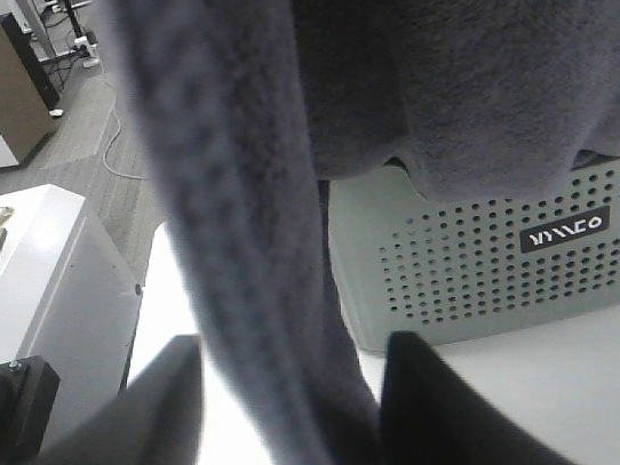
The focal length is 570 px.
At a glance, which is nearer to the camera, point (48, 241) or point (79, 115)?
point (48, 241)

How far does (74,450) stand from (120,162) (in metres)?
1.995

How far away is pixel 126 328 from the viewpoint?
4.112 ft

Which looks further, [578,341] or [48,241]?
[48,241]

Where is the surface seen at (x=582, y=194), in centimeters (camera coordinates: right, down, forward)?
(18.0, -2.5, 38.6)

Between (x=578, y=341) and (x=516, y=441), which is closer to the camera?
(x=516, y=441)

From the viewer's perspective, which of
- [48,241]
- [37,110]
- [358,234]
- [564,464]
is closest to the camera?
[564,464]

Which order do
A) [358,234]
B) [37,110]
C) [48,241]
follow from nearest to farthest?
[358,234], [48,241], [37,110]

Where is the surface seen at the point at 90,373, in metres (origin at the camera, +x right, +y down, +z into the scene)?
(-0.414, 0.266, 1.078)

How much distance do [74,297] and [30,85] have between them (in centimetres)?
147.5

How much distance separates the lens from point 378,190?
1.188 ft

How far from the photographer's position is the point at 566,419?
15.74 inches

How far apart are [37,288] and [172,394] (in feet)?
3.254

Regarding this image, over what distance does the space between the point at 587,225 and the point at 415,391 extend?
13.77 inches

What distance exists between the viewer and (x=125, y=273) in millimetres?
1292

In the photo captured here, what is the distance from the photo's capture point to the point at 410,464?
10.2 cm

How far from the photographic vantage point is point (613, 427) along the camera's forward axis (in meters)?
0.389

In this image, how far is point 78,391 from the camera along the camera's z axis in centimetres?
102.6

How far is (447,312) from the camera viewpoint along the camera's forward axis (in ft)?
1.455

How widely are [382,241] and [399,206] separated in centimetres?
3.0

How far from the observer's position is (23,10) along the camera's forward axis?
8.592 feet

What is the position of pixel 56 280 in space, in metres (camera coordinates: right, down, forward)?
(-0.459, 0.087, 1.029)

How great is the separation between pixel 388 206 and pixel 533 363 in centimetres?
17.8
